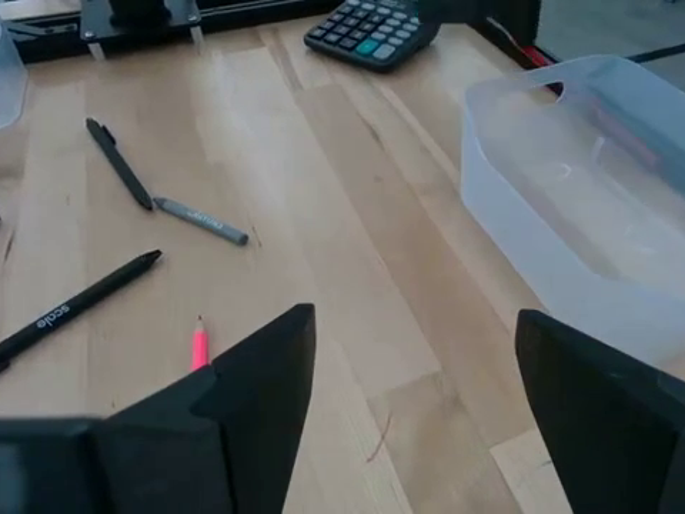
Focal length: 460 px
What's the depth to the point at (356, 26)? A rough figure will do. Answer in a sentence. The photo places the point at (356, 26) at a depth of 50cm.
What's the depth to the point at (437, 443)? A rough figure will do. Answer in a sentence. The photo places the point at (437, 443) at a depth of 23cm.
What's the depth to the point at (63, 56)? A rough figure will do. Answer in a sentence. The photo places the point at (63, 56) at a depth of 51cm.
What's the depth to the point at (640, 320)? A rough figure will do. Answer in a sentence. The photo places the point at (640, 320) at a depth of 20cm.
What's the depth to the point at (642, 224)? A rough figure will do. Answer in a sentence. The photo places the point at (642, 224) at a depth of 32cm.
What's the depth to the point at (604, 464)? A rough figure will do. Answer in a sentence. The photo places the point at (604, 464) at a depth of 7cm.
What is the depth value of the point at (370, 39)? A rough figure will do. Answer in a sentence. From the look of it, the point at (370, 39) is 48cm from the camera.
